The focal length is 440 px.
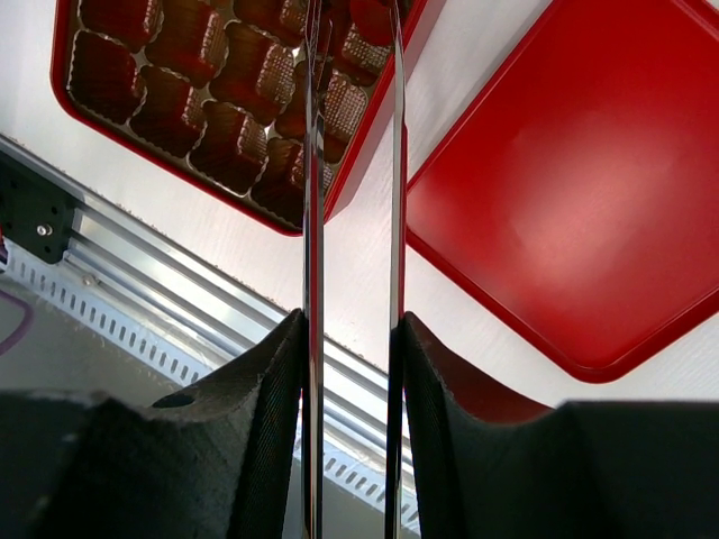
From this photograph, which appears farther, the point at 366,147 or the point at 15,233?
the point at 15,233

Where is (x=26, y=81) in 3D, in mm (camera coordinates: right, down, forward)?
(-251, -141, 327)

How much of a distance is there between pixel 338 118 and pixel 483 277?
137 millimetres

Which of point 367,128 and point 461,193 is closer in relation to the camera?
point 367,128

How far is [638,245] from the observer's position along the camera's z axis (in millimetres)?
256

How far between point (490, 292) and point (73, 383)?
0.42 meters

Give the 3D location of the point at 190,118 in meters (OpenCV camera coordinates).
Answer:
(-0.112, -0.099, 0.287)

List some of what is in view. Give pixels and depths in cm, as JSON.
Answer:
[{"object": "red lid", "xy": [562, 215], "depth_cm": 26.1}]

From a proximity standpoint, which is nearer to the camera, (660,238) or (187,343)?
(660,238)

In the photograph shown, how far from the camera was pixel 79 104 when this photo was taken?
0.26 meters

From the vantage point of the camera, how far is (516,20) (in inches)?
9.16

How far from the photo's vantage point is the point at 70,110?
0.26m

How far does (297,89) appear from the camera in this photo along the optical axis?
9.56 inches

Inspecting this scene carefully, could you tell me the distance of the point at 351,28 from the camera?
9.68 inches

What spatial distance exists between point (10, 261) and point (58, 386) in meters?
0.14

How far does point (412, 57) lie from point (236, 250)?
187 mm

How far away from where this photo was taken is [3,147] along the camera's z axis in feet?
1.16

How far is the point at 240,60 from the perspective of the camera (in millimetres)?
244
